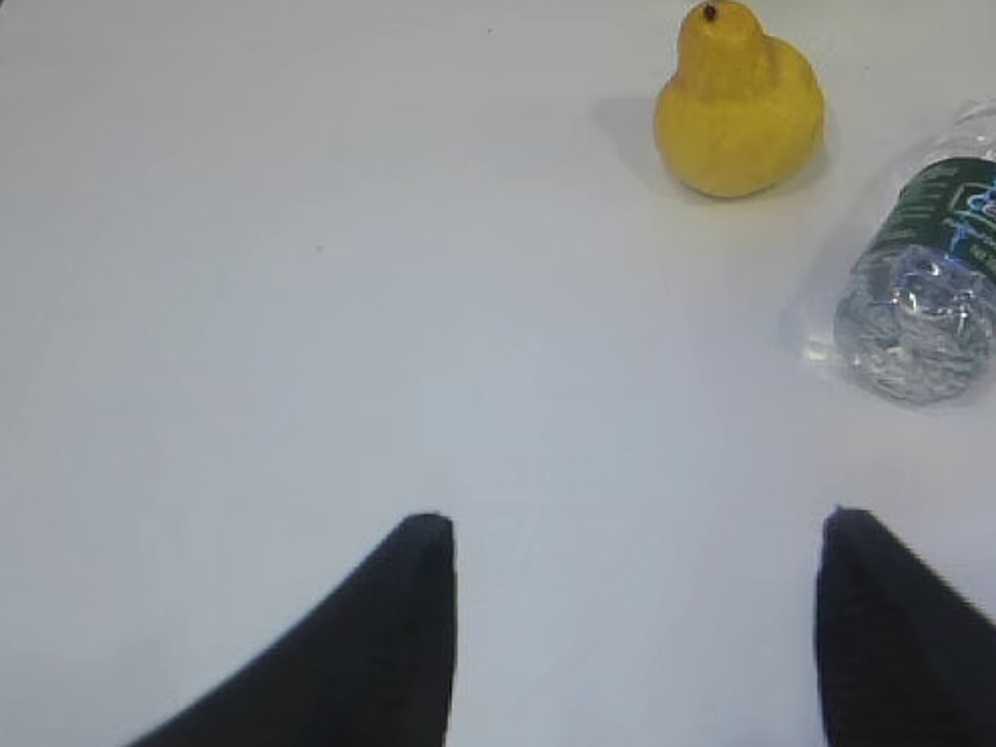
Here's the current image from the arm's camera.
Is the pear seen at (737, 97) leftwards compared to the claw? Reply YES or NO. NO
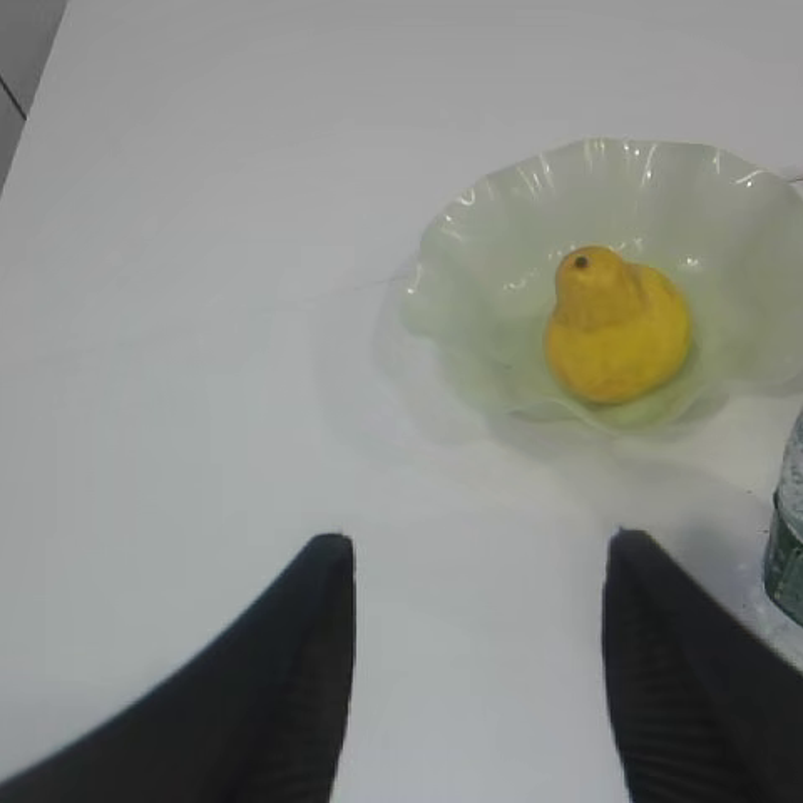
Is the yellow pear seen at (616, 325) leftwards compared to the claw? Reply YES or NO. NO
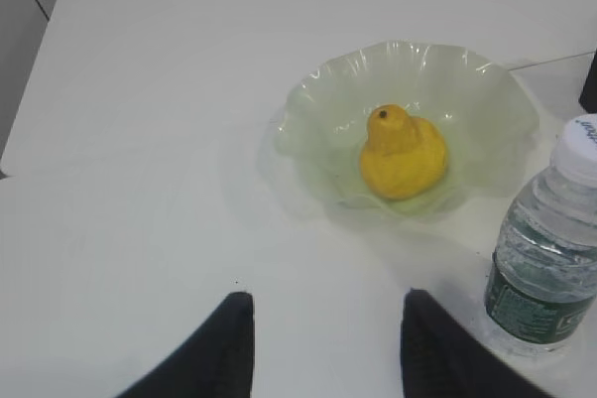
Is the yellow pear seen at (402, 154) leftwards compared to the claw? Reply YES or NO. NO
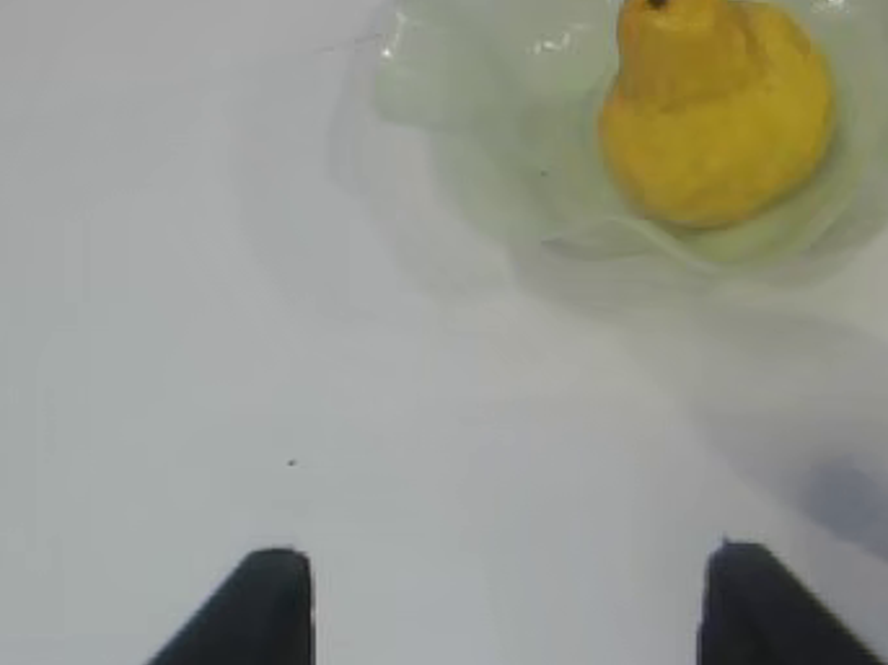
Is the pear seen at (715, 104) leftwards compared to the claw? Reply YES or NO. NO
